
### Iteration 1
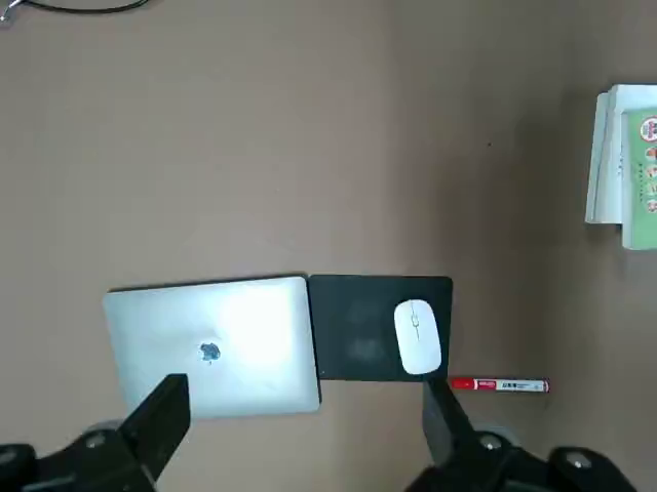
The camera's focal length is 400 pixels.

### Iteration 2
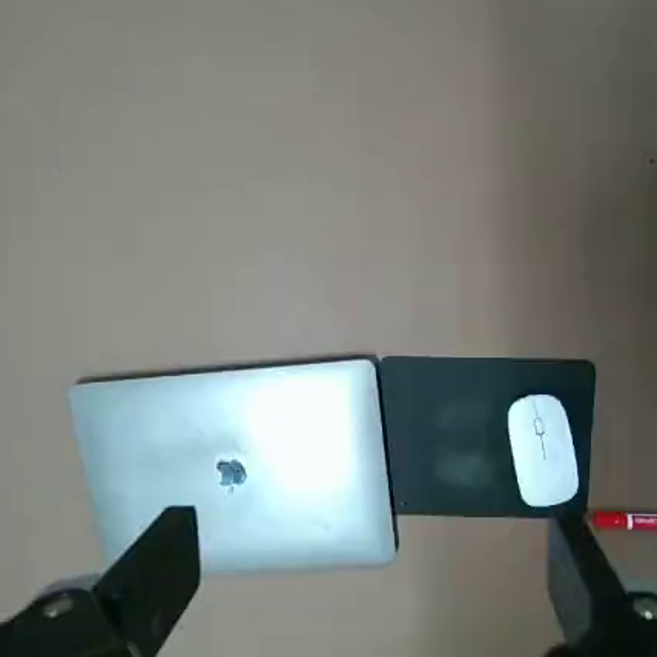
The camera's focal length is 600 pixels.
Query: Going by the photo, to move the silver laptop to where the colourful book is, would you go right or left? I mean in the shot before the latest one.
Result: right
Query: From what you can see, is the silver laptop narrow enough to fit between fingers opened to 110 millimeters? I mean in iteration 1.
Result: no
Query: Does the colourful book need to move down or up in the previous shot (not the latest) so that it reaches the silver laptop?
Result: down
